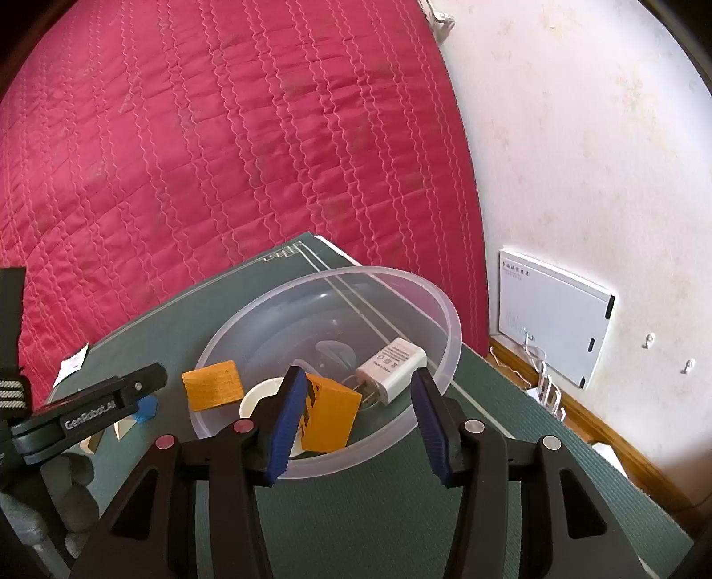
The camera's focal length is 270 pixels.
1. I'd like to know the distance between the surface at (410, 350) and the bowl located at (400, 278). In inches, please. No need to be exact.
~4 in.
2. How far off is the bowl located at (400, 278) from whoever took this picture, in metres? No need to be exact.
~0.26 m.
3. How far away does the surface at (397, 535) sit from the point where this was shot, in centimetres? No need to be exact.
~11 cm.
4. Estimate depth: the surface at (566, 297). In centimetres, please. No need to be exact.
~58 cm.
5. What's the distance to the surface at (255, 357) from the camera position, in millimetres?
~259 mm.
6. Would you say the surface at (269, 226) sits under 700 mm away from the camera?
Yes.
